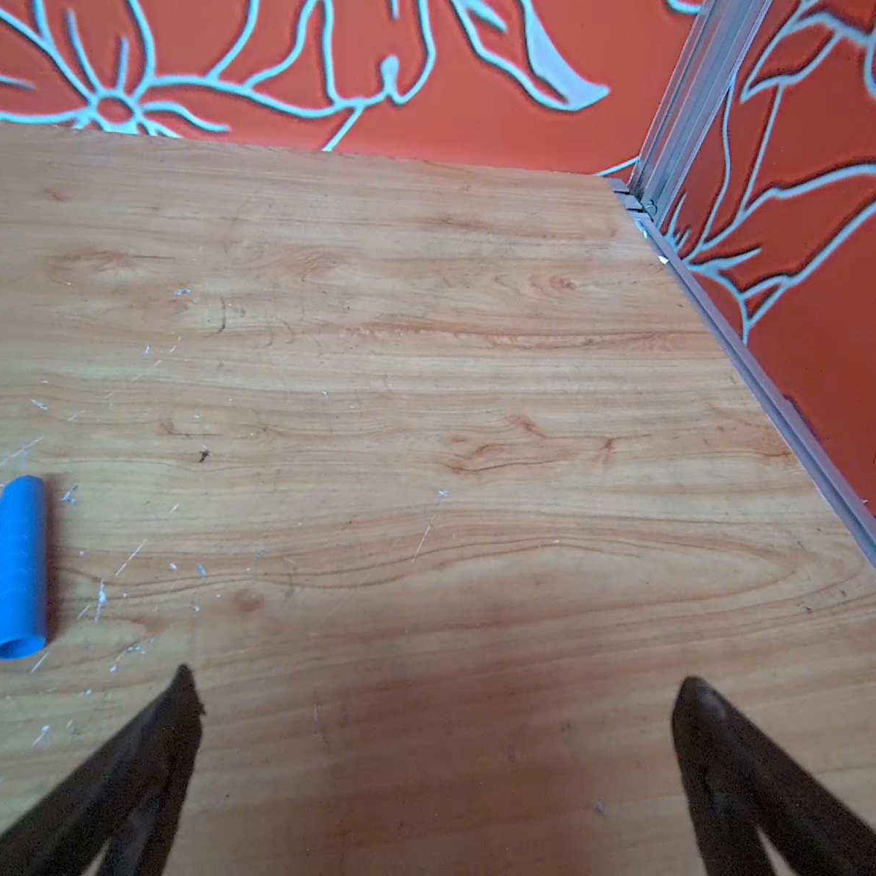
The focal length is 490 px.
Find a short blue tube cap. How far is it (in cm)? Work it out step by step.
Pixel: (16, 536)
Edge pixels: (13, 658), (15, 480)
Size in the image = √((15 − 13)² + (658 − 480)²) = 178 px
Actual size ≈ 5.6 cm
Depth = focal length × actual size / size in the image = 490 × 5.6 / 178 = 15.4 cm
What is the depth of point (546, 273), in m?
0.325
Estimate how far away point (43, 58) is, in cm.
35.1
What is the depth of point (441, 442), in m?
0.224
